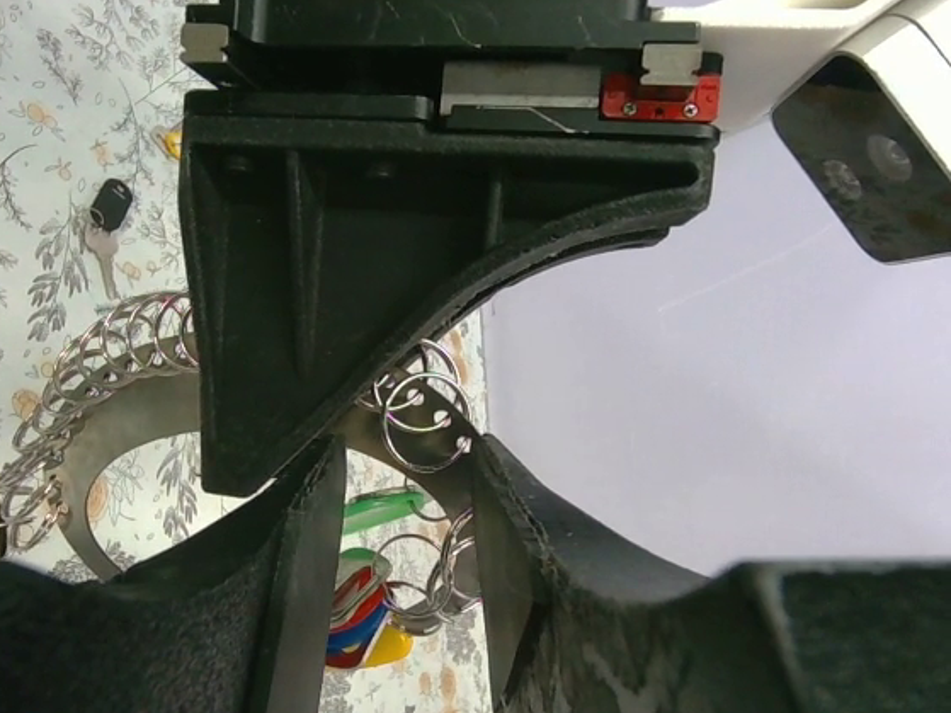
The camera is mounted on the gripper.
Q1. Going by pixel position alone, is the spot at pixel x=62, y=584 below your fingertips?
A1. yes

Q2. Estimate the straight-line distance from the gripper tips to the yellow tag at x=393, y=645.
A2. 2.1in

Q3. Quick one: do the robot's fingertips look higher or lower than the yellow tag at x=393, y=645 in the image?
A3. higher

